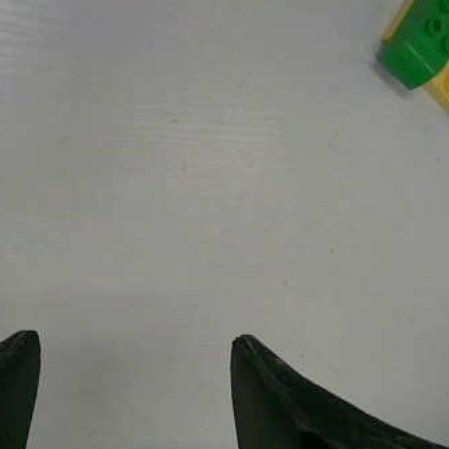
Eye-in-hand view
### From this vantage point, how far off is the green lego near (426,39)? I need it in inches. Return JSON.
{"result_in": 11.9}

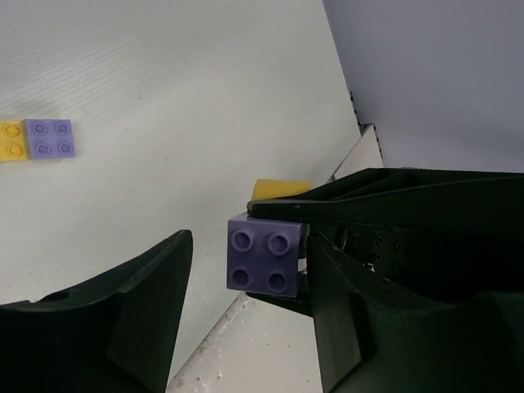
### From this vantage point, how far off is the yellow brick near (13,151)? I need it in inches. Return JSON.
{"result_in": 9.9}

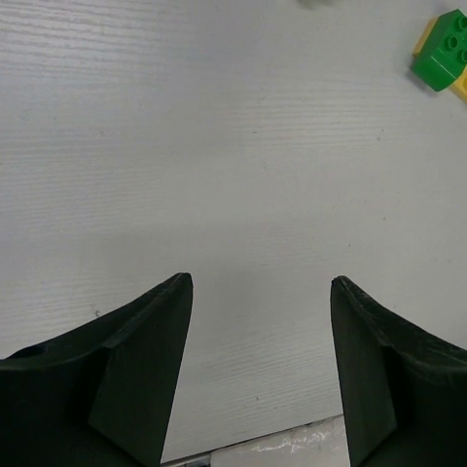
### From this vantage point, how far off is the green lego near (444,57)? I need it in inches. Return JSON.
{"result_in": 11.1}

